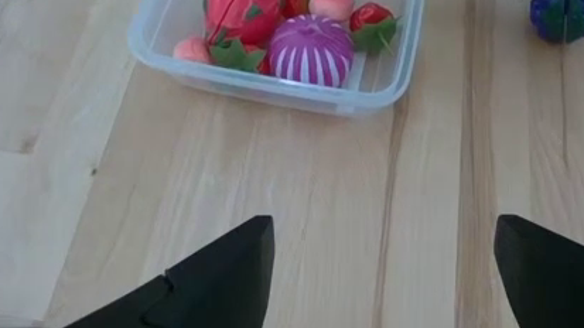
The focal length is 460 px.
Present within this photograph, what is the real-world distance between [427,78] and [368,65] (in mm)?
44

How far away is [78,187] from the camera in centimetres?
30.9

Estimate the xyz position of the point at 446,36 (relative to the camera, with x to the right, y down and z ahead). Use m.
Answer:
(0.116, -0.096, 0.331)

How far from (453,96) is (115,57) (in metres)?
0.245

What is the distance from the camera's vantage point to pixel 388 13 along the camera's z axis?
30.8 centimetres

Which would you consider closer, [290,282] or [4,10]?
[290,282]

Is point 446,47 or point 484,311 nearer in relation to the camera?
point 484,311

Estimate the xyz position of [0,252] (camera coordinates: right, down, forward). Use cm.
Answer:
(-17.4, 5.3, 29.7)

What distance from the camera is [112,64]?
34.4cm

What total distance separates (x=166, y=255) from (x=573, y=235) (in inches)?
9.92

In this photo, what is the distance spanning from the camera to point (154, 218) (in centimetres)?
29.7

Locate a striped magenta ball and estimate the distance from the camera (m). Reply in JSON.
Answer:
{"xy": [311, 48], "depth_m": 0.285}

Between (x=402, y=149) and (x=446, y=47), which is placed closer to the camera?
(x=402, y=149)

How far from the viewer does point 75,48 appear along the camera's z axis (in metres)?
0.352

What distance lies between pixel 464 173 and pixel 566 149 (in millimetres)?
74

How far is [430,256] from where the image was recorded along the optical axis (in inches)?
10.69

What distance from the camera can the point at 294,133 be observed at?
311 millimetres

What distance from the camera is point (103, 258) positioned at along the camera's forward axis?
0.290 m
